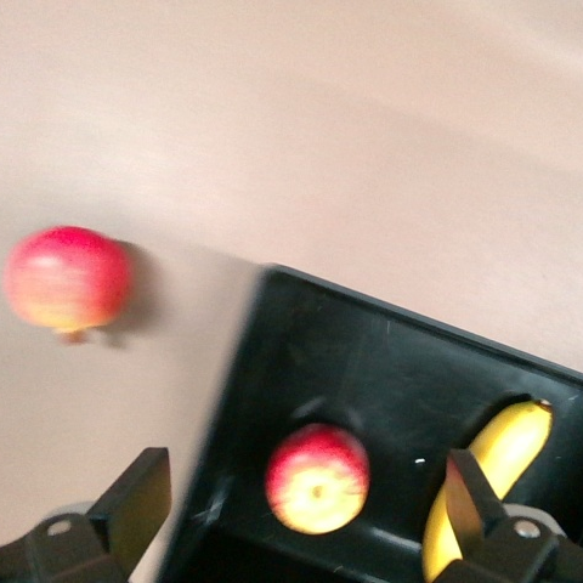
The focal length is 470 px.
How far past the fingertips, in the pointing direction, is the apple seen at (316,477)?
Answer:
15.6 cm
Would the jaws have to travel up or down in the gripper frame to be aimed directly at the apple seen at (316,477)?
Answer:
down
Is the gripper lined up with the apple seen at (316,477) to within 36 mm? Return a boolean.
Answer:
false
